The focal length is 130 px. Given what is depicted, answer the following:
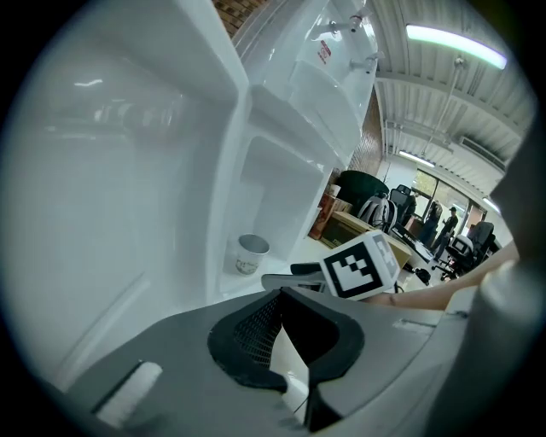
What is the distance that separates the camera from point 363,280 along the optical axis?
125 millimetres

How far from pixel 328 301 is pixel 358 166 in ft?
8.595

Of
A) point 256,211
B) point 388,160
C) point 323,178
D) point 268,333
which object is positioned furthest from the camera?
point 388,160

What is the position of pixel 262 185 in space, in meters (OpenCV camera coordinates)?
(-0.039, -0.105, 0.386)

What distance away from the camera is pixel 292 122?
0.120m

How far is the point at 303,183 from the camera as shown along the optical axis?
0.322m

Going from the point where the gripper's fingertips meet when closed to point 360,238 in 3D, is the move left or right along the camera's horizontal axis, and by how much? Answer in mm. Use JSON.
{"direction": "right", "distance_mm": 95}

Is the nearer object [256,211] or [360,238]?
[360,238]

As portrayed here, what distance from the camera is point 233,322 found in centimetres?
5.4

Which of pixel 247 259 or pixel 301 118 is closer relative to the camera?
pixel 301 118

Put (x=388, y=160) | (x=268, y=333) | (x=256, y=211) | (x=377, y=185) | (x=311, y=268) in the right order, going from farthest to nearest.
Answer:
(x=388, y=160)
(x=377, y=185)
(x=256, y=211)
(x=311, y=268)
(x=268, y=333)

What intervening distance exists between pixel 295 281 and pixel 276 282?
34 millimetres

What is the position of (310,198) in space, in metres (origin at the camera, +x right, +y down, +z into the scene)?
(0.090, -0.054, 0.314)

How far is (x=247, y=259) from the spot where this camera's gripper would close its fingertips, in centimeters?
18.0

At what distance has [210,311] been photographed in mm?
64

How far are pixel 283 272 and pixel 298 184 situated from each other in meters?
0.253

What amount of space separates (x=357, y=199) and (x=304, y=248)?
45.93 inches

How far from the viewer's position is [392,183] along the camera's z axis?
11.184 feet

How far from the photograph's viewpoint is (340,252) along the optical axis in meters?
0.149

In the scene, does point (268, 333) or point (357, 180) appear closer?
point (268, 333)

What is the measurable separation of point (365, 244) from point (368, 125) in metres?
2.637

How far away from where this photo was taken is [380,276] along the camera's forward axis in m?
0.115

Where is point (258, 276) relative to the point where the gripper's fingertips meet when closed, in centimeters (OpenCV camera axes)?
(-4.9, 9.1, 20.2)

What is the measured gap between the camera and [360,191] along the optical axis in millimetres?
1331

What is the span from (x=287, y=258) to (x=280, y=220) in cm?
11.6

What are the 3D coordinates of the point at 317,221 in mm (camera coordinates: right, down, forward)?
(274, 11, 798)

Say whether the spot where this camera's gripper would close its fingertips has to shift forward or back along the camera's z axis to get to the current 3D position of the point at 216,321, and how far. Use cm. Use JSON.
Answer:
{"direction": "back", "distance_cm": 5.7}
